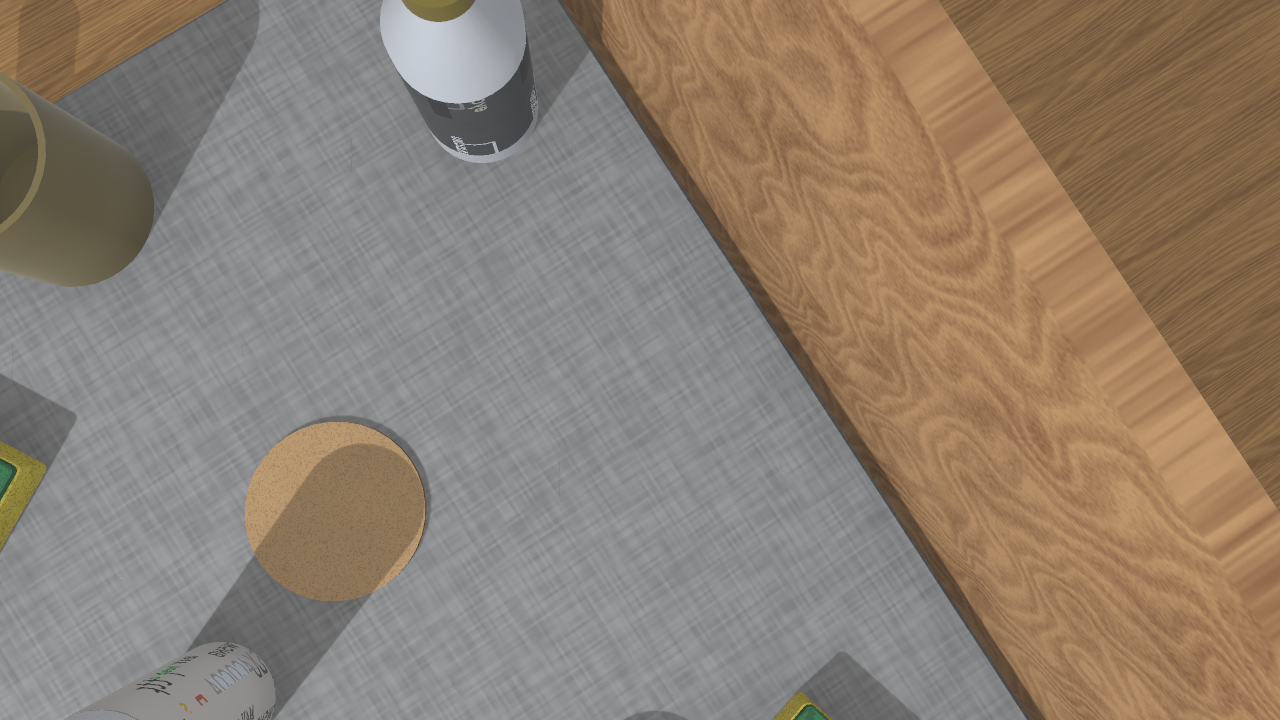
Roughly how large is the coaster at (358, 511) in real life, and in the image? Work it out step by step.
Actual size ~ 8.7 cm
Endpoints: (245, 511), (425, 511)
Apparent size = 425 - 245 = 180 px
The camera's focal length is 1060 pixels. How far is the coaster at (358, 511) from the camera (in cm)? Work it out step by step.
Distance = focal length * actual size / apparent size = 1060 * 8.7 / 180 = 51.2 cm
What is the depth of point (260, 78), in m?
0.53
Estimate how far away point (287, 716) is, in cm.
51.3
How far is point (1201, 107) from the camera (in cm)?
127.3
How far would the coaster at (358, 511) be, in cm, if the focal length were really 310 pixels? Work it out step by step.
Distance = focal length * actual size / apparent size = 310 * 8.7 / 180 = 15.0 cm
